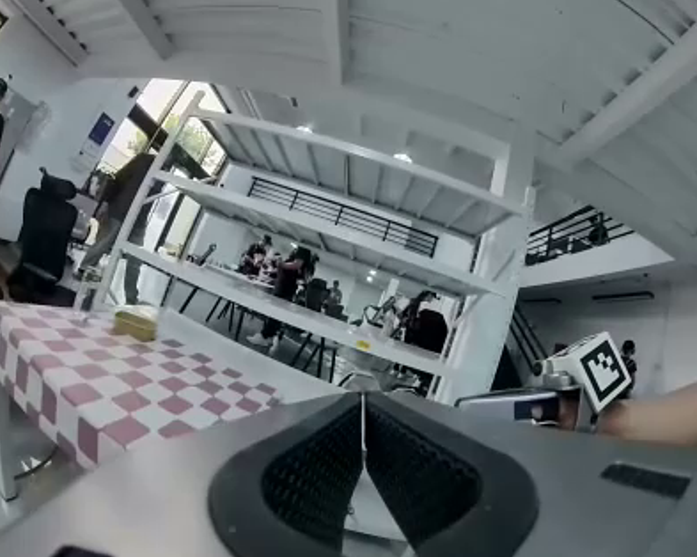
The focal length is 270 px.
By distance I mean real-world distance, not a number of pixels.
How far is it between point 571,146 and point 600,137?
0.287 m

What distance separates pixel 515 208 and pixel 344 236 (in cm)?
85.1

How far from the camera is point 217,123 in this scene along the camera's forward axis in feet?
4.492

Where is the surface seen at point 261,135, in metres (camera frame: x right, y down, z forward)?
(-0.511, -0.822, 1.404)

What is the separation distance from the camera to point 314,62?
1837 millimetres

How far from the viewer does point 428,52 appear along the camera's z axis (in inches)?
56.94

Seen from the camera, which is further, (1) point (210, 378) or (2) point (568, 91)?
(2) point (568, 91)

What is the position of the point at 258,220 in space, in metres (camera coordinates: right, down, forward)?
(-0.578, -0.364, 1.646)

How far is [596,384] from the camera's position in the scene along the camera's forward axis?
19.9 cm

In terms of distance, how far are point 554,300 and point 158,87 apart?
862.7 centimetres

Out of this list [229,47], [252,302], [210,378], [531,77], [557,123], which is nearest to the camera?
[210,378]

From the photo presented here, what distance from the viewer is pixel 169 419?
0.506 m

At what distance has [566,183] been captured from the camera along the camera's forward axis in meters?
1.751

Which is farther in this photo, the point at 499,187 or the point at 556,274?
the point at 556,274

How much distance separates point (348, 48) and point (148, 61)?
223.5cm

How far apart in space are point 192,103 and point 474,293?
1.990 metres

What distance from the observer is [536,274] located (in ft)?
14.090

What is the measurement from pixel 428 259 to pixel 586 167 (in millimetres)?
1960

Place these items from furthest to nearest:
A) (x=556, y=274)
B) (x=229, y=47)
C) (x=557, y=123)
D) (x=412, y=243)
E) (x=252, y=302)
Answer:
(x=412, y=243)
(x=556, y=274)
(x=229, y=47)
(x=557, y=123)
(x=252, y=302)

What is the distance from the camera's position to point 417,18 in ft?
4.028

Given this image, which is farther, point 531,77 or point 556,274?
point 556,274

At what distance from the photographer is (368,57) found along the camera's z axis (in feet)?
5.476

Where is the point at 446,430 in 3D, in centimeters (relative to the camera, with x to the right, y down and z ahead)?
(2.9, 4.7, 7.4)
